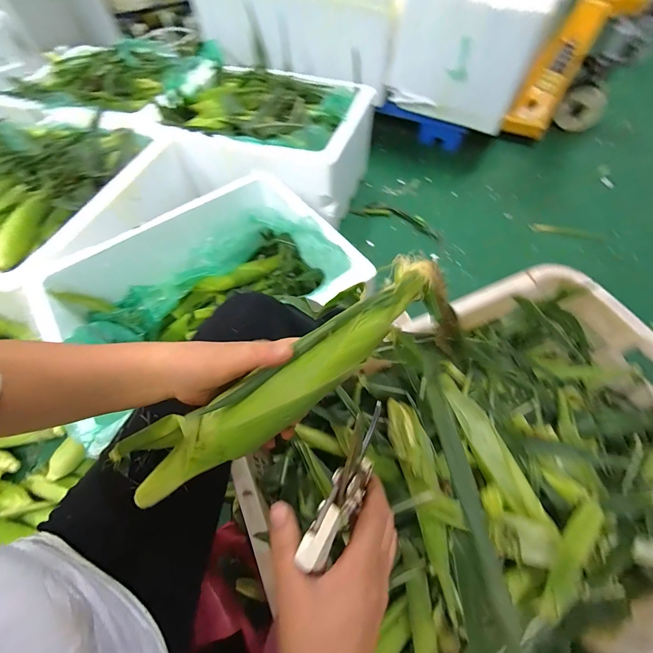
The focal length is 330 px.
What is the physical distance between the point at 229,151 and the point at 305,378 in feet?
2.913

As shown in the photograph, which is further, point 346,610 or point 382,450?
point 382,450

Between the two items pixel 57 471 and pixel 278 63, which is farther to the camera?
pixel 278 63

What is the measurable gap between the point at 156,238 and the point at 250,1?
1.024 metres

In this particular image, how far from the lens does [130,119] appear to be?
1.009m

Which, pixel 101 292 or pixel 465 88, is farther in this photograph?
pixel 465 88

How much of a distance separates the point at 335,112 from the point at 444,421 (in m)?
1.112

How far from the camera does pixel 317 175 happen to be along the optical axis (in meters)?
0.908

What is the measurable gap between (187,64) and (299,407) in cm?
137.9

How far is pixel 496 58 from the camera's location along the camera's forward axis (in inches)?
41.03

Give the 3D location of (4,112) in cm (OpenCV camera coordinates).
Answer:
(-107.3, -71.1, 109.3)

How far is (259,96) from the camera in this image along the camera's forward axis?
1.027 m

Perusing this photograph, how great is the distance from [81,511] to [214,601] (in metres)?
0.236

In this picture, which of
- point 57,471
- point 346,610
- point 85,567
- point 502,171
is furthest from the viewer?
point 502,171

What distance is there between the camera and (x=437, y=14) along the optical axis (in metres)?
1.042

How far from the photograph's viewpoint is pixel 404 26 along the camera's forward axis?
110.7cm

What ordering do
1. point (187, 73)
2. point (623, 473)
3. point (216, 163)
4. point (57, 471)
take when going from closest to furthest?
point (623, 473) < point (57, 471) < point (216, 163) < point (187, 73)

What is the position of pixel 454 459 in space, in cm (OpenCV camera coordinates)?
(8.0, 8.3, 20.1)

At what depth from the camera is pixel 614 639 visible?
14.44 inches

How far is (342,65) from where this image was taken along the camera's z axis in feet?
4.086

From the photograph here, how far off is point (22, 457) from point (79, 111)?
1.031m

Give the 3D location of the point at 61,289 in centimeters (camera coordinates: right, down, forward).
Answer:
(-58.1, -7.9, 71.6)

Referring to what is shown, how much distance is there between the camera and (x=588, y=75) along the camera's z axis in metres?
1.278
